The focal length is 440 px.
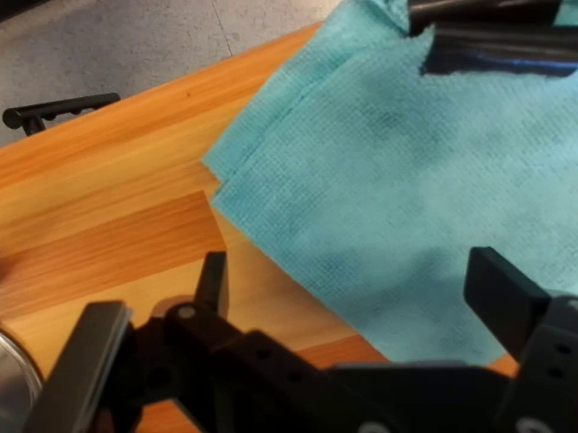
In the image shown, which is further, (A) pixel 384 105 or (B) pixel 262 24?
(B) pixel 262 24

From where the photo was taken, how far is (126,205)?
197mm

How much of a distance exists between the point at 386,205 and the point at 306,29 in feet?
0.251

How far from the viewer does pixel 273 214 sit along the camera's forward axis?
0.590 ft

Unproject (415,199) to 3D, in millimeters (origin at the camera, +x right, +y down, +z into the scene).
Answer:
(50, -7, 175)

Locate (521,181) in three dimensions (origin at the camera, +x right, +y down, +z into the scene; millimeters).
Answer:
(86, -13, 166)

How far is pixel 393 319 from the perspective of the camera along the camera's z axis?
0.640 feet

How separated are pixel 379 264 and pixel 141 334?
0.352 ft

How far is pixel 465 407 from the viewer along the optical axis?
0.085 m

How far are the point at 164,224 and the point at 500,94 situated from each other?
0.473 ft

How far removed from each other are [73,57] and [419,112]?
74.1cm

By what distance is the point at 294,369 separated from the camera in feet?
0.281

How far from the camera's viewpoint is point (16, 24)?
723 mm

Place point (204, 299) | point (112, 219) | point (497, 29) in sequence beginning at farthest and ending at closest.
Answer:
point (112, 219) → point (497, 29) → point (204, 299)

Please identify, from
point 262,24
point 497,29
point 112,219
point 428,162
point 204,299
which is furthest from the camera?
point 262,24

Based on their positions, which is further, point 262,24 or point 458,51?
point 262,24

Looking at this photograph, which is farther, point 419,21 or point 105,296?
point 105,296

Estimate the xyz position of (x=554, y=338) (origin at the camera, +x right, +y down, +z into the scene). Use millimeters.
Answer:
(57, 26, 96)

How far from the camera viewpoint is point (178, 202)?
0.196m

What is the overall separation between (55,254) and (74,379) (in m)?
0.138

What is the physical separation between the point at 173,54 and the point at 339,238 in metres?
0.642

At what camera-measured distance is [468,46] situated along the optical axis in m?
0.148

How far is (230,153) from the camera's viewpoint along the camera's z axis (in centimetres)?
17.9
